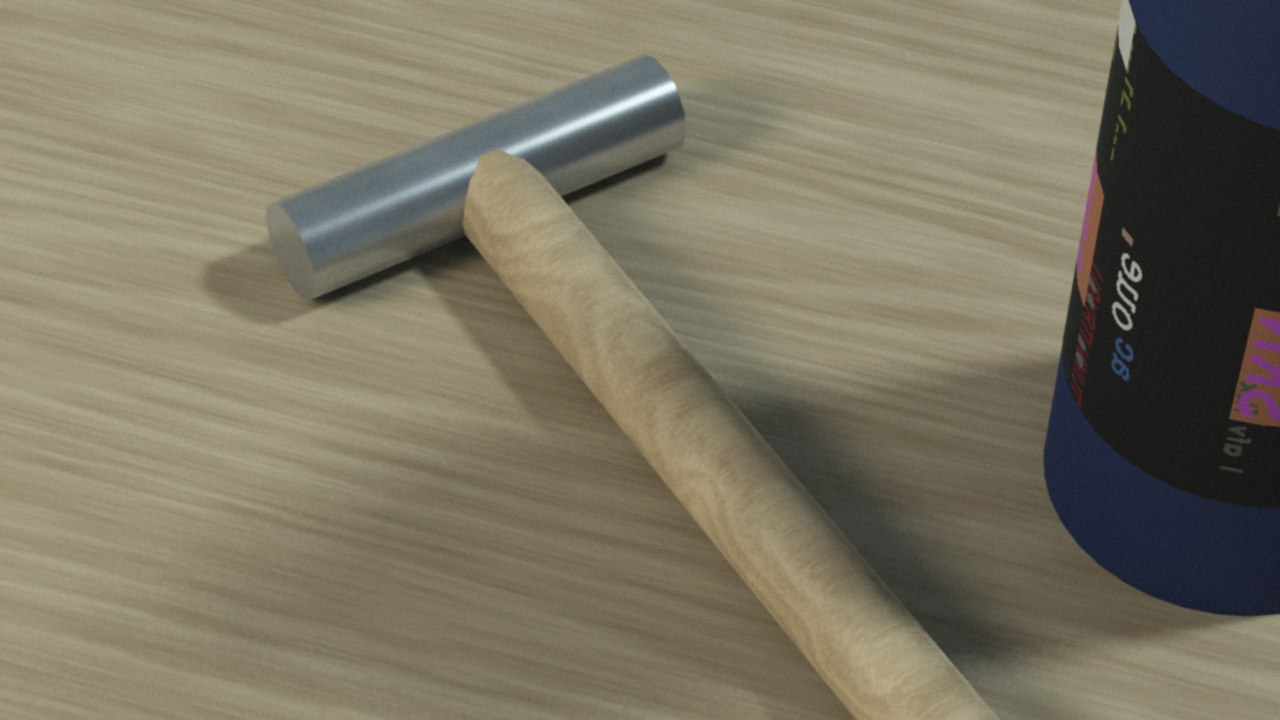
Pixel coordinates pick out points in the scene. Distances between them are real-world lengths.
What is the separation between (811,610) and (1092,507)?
77 mm

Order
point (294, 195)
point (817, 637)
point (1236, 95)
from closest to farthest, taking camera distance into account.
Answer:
1. point (1236, 95)
2. point (817, 637)
3. point (294, 195)

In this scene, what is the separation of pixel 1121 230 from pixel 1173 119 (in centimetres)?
4.2

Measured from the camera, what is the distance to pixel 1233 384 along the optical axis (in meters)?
0.743

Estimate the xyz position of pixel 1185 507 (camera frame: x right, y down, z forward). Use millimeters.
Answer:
(125, 34, 777)

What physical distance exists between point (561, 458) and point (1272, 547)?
0.173 m

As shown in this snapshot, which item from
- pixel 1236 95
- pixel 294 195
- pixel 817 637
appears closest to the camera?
pixel 1236 95

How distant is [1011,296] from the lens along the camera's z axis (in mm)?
869

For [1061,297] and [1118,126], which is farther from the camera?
[1061,297]

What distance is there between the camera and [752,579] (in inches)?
30.92

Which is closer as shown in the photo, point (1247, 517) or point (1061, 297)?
point (1247, 517)

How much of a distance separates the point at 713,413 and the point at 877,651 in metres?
0.078

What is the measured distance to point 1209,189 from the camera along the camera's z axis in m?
0.708

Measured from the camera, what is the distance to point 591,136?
87.3 centimetres

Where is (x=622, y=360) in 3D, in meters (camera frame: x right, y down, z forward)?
(-0.004, 0.000, 0.818)

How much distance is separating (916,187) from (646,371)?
0.387 feet

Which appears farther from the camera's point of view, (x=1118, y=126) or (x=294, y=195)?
(x=294, y=195)

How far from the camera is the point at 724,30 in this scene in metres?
0.934

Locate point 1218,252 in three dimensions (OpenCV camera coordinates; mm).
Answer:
(123, -23, 718)

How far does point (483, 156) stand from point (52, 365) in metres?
0.121

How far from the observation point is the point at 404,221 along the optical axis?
0.853 m

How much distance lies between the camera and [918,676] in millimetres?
753

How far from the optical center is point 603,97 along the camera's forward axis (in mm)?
876
